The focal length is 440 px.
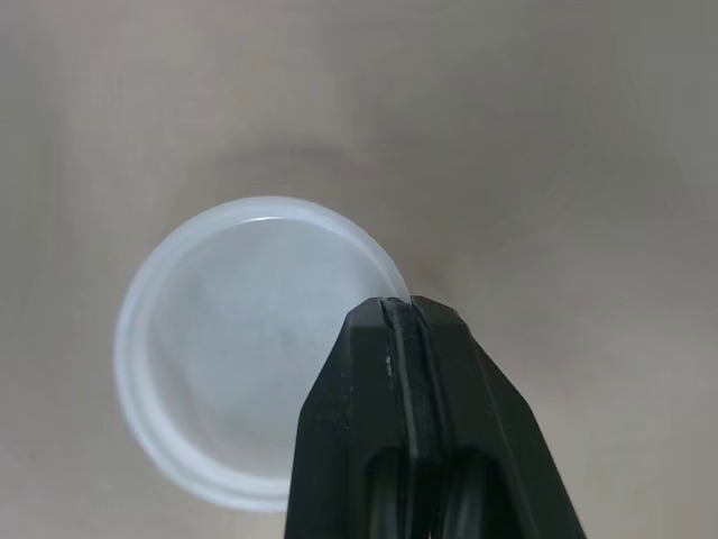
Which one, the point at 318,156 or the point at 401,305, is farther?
the point at 318,156

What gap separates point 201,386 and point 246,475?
0.076ft

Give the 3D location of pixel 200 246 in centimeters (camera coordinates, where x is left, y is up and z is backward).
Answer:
(3.8, 0.6, -10.2)

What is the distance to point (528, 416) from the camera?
0.206 ft

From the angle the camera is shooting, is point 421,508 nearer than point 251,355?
Yes

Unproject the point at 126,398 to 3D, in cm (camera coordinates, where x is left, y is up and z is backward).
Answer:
(5.4, -2.9, -9.9)

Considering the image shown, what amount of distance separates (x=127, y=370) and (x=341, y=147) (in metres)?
0.082

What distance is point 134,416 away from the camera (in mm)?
99

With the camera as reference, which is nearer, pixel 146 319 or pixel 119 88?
pixel 146 319

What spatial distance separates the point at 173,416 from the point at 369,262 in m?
0.058

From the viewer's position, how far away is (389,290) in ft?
0.322

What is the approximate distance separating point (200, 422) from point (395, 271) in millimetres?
58

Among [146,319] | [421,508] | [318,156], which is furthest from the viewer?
[318,156]

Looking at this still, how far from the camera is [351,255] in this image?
0.333ft

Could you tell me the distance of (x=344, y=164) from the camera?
0.130 meters

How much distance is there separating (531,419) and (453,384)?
1.3cm

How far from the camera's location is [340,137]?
0.427 feet

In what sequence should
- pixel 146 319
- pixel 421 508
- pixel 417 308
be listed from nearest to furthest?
pixel 421 508 → pixel 417 308 → pixel 146 319

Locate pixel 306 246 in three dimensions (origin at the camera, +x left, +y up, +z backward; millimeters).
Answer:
(13, 6, -103)

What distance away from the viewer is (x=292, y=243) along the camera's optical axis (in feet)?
0.338

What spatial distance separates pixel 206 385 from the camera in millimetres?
105

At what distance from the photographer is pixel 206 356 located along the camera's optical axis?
0.347 feet
